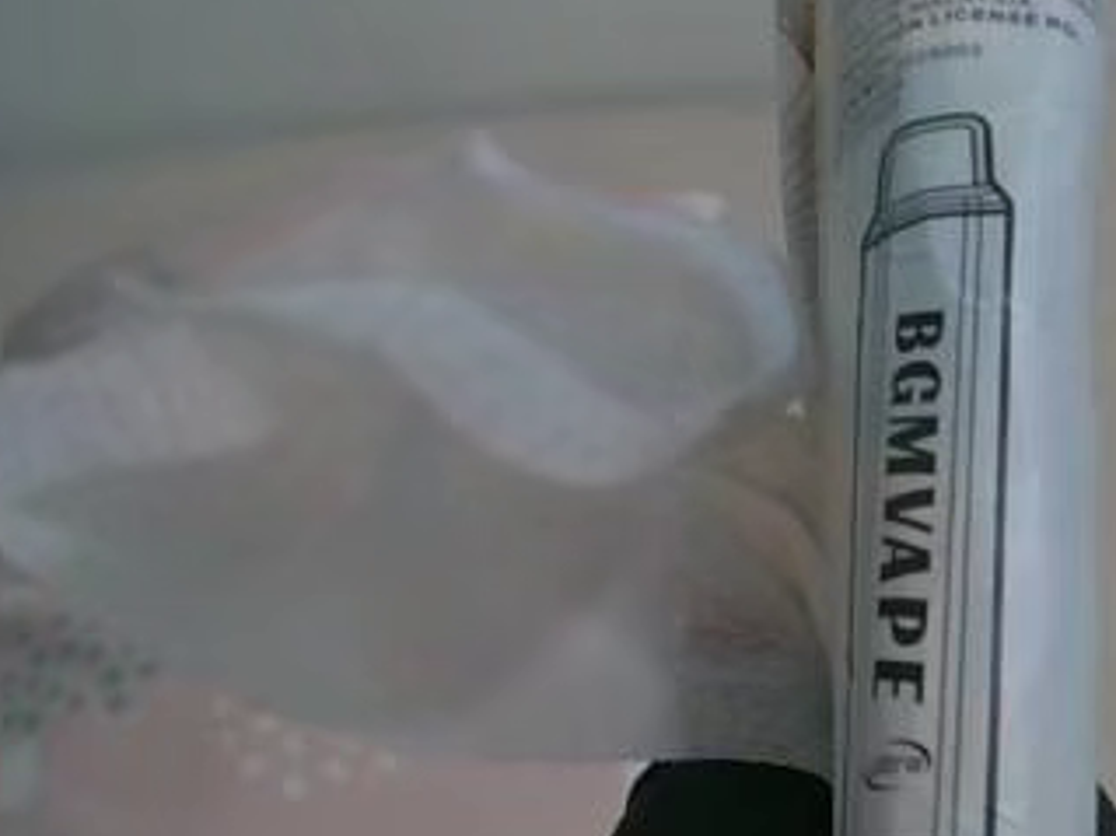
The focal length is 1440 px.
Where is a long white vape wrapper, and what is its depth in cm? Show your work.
Position in the image: (956, 327)
Edge pixels: (842, 462), (1090, 467)
Span in the image = √((1090 - 842)² + (467 - 462)²) = 248 px
Actual span ≈ 1.2 cm
Depth = focal length · actual span / span in the image = 1440 · 1.2 / 248 = 7.0 cm
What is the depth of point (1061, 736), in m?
0.066
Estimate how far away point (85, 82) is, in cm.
91.3
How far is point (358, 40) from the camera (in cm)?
93.6
